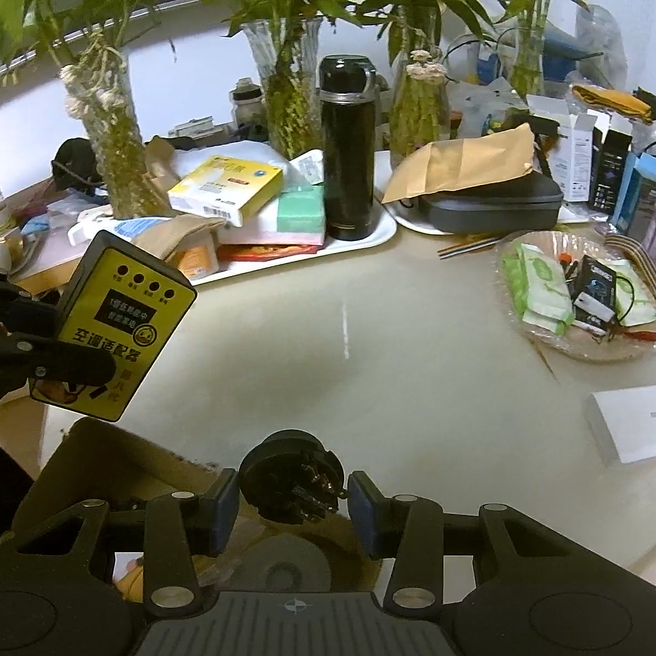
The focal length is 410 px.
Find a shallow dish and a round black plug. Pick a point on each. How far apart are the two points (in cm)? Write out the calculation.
Shallow dish: at (591, 352), depth: about 35.6 cm
Round black plug: at (295, 475), depth: about 13.5 cm
Offset in the image plane: about 32.2 cm
Depth offset = 35.6 - 13.5 = 22.1 cm
Total distance = sqrt(offset in the image plane^2 + depth offset^2) = sqrt(32.2^2 + 22.1^2) = 39.1 cm
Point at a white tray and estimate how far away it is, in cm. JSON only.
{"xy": [377, 234], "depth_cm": 51.6}
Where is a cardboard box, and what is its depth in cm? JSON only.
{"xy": [102, 472], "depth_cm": 31.4}
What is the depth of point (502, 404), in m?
0.347
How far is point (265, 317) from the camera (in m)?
0.446
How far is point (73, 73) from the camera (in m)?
0.258
